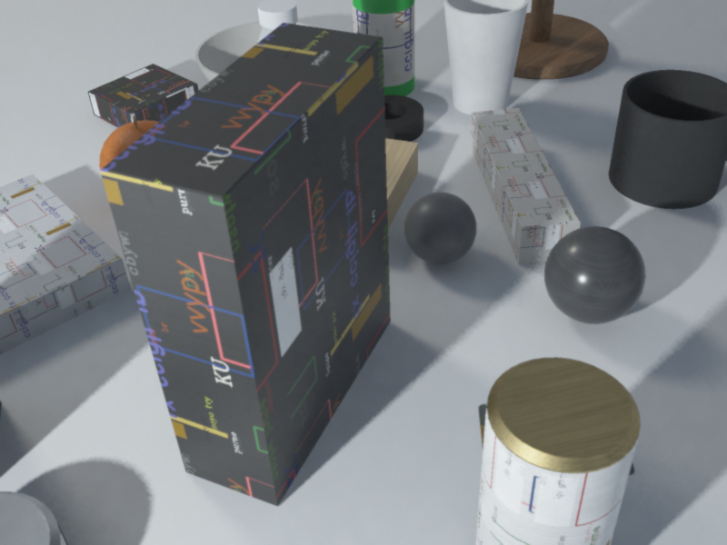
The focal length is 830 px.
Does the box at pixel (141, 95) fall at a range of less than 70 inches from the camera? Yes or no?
yes

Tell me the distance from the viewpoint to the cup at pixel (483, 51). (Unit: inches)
~30 inches

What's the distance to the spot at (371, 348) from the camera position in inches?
~22 inches

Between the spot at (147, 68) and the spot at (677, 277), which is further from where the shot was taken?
the spot at (147, 68)

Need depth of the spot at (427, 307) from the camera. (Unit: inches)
~24 inches

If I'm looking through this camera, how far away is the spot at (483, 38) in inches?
~30 inches

